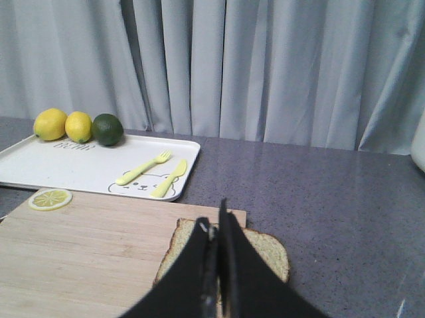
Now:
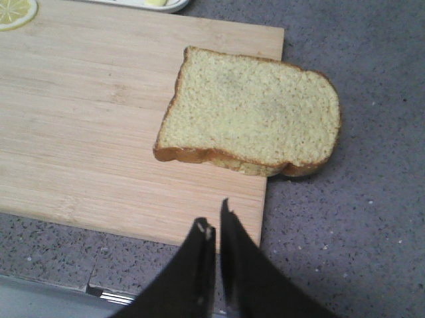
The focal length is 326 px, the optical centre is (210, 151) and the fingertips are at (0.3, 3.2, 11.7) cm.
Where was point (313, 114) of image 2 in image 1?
[269, 260]
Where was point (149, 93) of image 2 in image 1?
[149, 249]
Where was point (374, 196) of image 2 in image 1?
out of view
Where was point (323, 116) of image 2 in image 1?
[277, 262]
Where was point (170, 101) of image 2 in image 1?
[166, 252]
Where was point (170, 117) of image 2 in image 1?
[166, 261]
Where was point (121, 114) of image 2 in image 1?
[128, 264]
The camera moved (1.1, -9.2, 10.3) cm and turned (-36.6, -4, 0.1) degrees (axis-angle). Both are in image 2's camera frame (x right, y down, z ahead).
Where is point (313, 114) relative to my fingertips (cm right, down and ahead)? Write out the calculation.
In image 1: (269, 260)
Lens distortion: small
With the camera's turn undone = (269, 260) rotated by (36.6, 4, -0.1) degrees = (293, 44)
Parallax in y = 44 − 114 = -70 px
Pixels from centre = 44 − 151 = -107 px
Depth = (focal length × move down − pixels from centre × move ahead) ÷ parallax = (326 × (-9.2) − (-107) × 10.3) ÷ (-70) = (-2999.2 − (-1102.1)) ÷ (-70) = -1897.1 ÷ (-70) = 27.1 cm
Right of the camera = (x − centre x) × depth ÷ focal length = (313 − 210) × 27.1 ÷ 326 = 8.6 cm
Down from the camera = (y − centre y) × depth ÷ focal length = (114 − 151) × 27.1 ÷ 326 = -3.1 cm
Offset = (right, down, depth) − fingertips = (8.6, -3.1, 27.1) − (0.3, 3.2, 11.7) = (8.3, -6.3, 15.4) cm
Between the fingers? no
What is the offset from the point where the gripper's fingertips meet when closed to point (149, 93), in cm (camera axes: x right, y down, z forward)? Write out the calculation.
In image 1: (149, 249)
Lens distortion: small
With the camera's turn undone = (149, 249) rotated by (36.6, 4, -0.1) degrees = (172, 33)
Parallax in y = 33 − 93 = -60 px
Pixels from centre = 33 − 151 = -118 px
Depth = (focal length × move down − pixels from centre × move ahead) ÷ parallax = (326 × (-9.2) − (-118) × 10.3) ÷ (-60) = (-2999.2 − (-1215.4)) ÷ (-60) = -1783.8 ÷ (-60) = 29.7 cm
Right of the camera = (x − centre x) × depth ÷ focal length = (149 − 210) × 29.7 ÷ 326 = -5.6 cm
Down from the camera = (y − centre y) × depth ÷ focal length = (93 − 151) × 29.7 ÷ 326 = -5.3 cm
Offset = (right, down, depth) − fingertips = (-5.6, -5.3, 29.7) − (0.3, 3.2, 11.7) = (-5.9, -8.5, 18.0) cm
Between the fingers? no
